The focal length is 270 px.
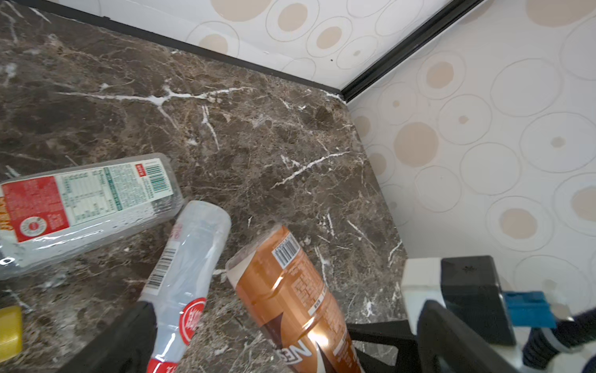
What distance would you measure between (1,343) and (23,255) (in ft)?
0.16

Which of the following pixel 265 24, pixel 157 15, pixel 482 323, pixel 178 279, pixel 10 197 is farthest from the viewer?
pixel 265 24

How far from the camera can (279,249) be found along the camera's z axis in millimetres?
190

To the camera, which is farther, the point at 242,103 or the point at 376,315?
the point at 376,315

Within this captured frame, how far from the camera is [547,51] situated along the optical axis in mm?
506

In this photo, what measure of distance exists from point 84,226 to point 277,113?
1.182ft

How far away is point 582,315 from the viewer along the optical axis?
134 millimetres

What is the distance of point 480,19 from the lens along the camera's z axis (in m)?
0.56

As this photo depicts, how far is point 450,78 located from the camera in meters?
0.61

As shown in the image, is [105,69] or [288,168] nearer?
[105,69]

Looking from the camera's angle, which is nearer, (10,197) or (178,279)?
(10,197)

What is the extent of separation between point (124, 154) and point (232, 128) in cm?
15.9

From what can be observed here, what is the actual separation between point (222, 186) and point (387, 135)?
1.692 ft

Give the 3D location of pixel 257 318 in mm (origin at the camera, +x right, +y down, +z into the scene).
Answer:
(-29, 85, 191)

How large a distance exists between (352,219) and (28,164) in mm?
476

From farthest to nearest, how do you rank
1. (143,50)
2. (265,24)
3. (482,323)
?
(265,24)
(143,50)
(482,323)

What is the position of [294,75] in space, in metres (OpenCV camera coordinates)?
(-0.011, -0.250, 0.621)

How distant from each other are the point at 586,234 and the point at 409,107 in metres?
0.39

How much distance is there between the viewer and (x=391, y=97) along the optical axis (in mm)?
705

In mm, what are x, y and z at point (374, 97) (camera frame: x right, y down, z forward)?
(211, -233, 736)

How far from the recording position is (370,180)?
2.127 ft

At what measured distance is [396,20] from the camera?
0.57 meters

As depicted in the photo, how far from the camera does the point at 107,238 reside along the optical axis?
0.704ft
